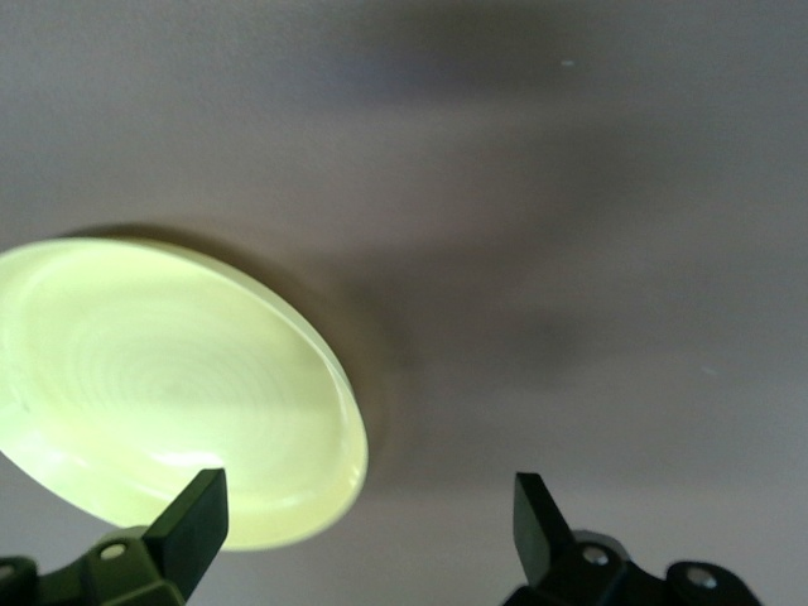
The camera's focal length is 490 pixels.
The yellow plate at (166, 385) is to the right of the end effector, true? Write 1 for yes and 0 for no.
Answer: 0
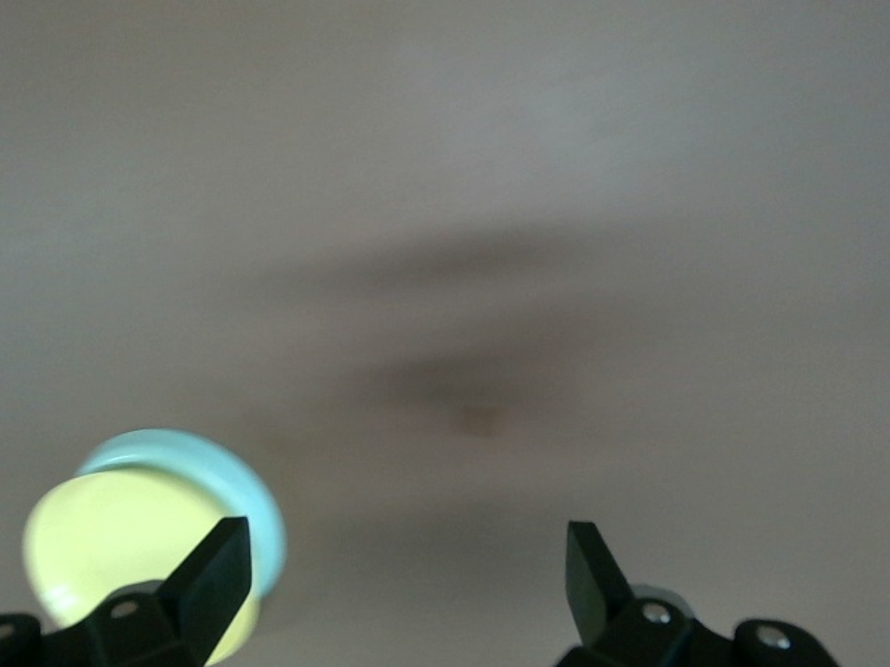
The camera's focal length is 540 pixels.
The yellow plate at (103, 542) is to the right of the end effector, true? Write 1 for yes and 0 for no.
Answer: 0
